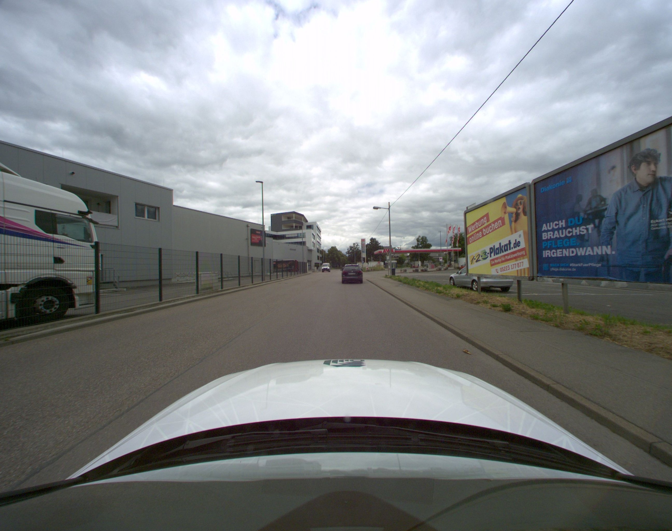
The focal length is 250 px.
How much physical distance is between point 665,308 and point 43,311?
17.6 m

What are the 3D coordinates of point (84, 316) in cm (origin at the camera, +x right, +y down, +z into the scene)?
(-718, 146, 705)

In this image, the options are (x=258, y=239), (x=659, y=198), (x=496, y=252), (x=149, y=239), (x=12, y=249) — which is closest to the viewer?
(x=659, y=198)

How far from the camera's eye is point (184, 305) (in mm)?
10399

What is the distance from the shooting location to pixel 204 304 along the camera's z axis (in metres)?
10.4

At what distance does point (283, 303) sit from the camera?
1042 centimetres

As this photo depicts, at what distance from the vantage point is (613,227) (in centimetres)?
493

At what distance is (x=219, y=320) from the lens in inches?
286

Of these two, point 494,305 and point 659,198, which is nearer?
point 659,198

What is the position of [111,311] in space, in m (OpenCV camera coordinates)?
(-7.17, 1.45, 7.86)

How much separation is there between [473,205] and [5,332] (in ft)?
45.6

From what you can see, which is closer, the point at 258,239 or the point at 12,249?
the point at 12,249

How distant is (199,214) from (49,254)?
31.8 m

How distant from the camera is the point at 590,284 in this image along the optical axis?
540 cm

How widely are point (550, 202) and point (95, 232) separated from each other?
13.2m

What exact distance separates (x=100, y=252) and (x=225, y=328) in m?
4.83

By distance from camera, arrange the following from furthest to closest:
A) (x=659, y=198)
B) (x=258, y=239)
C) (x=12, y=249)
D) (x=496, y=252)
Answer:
1. (x=258, y=239)
2. (x=496, y=252)
3. (x=12, y=249)
4. (x=659, y=198)

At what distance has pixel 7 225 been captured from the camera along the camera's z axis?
5.95 m

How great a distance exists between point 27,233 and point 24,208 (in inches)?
25.0

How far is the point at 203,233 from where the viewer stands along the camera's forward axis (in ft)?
118

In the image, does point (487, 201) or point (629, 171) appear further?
point (487, 201)

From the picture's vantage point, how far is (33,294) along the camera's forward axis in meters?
6.28

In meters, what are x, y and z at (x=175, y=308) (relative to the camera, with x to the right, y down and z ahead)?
(-6.22, 1.66, 9.46)
